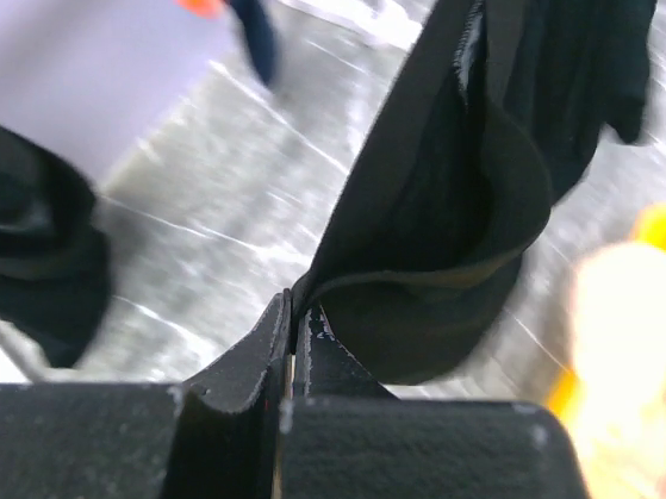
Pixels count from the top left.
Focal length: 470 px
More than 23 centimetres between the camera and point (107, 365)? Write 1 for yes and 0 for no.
1
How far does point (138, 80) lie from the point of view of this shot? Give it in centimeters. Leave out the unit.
55.7
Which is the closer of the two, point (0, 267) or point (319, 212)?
point (0, 267)
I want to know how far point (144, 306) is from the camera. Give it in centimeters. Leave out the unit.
48.0
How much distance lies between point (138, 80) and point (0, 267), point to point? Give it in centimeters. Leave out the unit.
31.0
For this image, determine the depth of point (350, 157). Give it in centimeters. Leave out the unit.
52.2
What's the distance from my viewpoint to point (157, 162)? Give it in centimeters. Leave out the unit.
57.0
